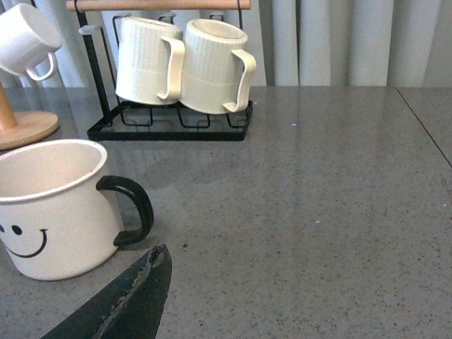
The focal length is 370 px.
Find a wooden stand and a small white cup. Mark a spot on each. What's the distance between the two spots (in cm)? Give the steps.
Wooden stand: at (9, 129), depth ≈ 54.6 cm
Small white cup: at (152, 47), depth ≈ 45.2 cm
Difference across the image ≈ 26.1 cm
Depth difference = 54.6 − 45.2 = 9.4 cm
Total distance = √(difference across the image² + depth difference²) = √(26.1² + 9.4²) = 27.7 cm
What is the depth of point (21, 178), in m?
0.31
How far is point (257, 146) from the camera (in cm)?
51.1
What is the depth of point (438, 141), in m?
0.52
